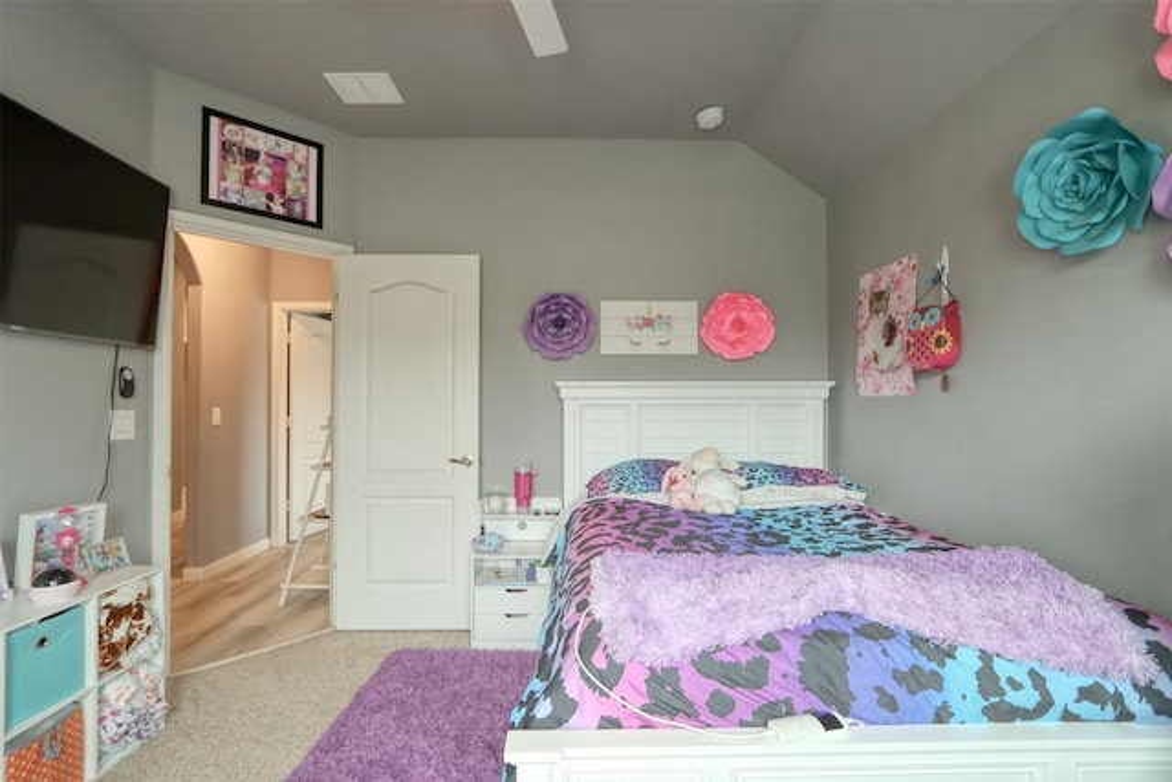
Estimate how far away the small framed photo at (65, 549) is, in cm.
173.4
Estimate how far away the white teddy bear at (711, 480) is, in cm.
227.5
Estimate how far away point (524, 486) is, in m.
2.932
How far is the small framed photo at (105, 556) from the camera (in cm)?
193.2
